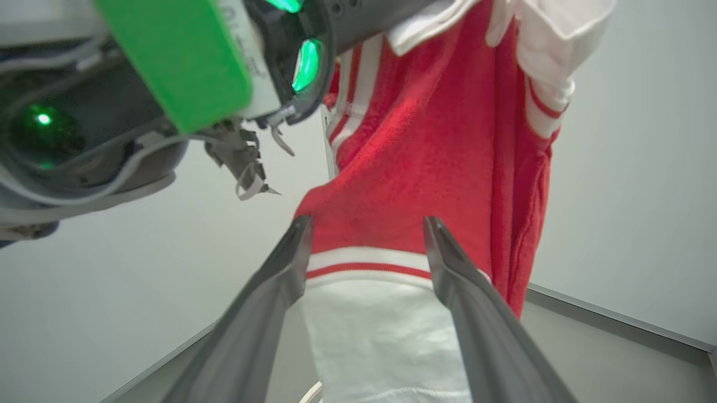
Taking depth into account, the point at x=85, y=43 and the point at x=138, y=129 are 2.3 cm apart.
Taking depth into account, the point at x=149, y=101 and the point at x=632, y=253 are 76.4 cm apart.
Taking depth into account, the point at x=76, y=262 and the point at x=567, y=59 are 61.9 cm apart.
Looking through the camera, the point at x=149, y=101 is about 7.7 cm away.
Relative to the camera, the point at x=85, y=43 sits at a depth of 6.6 cm.
